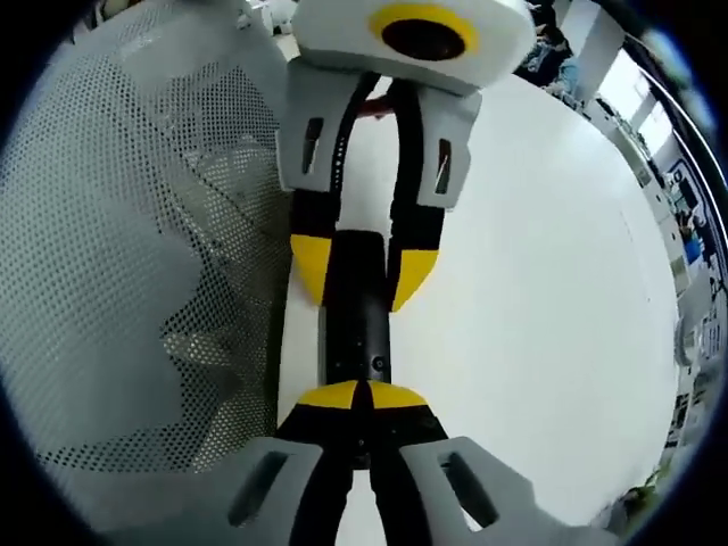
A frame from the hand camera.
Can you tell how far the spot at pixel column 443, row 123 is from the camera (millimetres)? 90 mm
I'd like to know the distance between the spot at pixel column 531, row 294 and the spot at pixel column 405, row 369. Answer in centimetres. 12.6 cm
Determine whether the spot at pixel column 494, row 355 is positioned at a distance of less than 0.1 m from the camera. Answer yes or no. No
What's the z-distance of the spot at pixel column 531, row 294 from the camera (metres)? 0.165 m
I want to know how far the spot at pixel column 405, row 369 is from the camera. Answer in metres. 0.139 m
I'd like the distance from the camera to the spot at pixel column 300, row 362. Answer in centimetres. 13.5 cm
